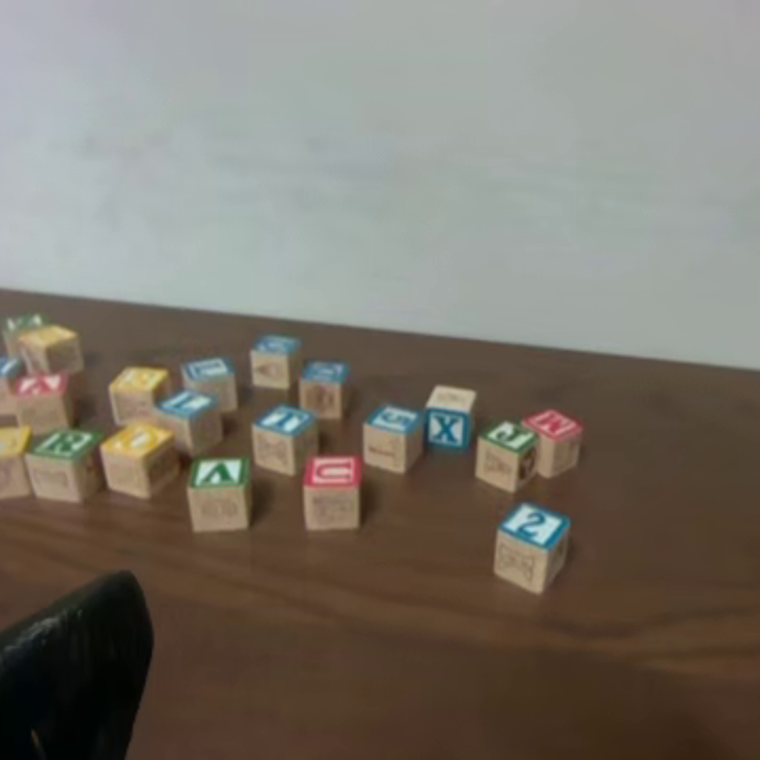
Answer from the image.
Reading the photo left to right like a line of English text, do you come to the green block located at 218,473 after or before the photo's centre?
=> Before
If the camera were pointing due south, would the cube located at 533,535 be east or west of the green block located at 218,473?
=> West
